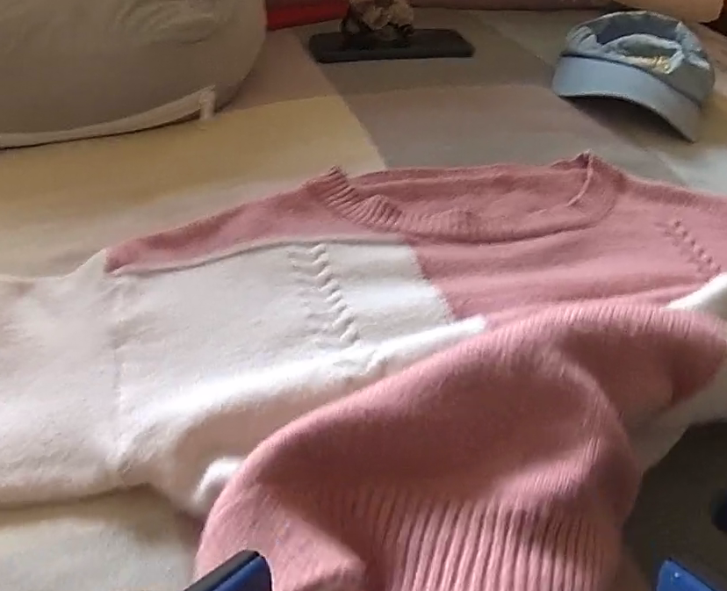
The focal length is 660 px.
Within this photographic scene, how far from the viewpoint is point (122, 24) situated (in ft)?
1.55

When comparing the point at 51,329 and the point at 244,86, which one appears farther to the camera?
the point at 244,86

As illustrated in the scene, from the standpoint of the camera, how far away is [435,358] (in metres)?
0.22

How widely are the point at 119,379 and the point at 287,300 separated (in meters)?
0.10

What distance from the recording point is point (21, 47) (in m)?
0.46

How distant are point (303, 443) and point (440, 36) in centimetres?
57.4

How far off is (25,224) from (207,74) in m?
0.19

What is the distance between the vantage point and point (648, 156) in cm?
50.7

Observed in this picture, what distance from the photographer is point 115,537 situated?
0.23 meters

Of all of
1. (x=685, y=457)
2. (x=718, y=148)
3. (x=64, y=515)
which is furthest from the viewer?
(x=718, y=148)

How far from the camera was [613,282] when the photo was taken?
35.0 cm

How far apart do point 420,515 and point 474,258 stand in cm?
19.6

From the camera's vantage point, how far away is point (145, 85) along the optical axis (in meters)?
0.48

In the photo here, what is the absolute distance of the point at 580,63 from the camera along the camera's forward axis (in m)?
0.61

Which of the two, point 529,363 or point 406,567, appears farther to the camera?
point 529,363

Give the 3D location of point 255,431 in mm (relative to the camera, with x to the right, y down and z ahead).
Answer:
(-44, 53, 254)

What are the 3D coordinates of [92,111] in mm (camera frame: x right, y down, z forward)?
(-215, -149, 472)

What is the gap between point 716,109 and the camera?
0.63 metres

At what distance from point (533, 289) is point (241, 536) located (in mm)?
220

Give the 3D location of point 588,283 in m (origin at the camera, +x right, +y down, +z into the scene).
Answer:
(0.124, -0.009, 0.349)

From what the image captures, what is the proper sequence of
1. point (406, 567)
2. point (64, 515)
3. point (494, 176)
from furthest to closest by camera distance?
point (494, 176) → point (64, 515) → point (406, 567)

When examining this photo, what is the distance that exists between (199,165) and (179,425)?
0.793 feet

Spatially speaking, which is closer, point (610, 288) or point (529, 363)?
point (529, 363)
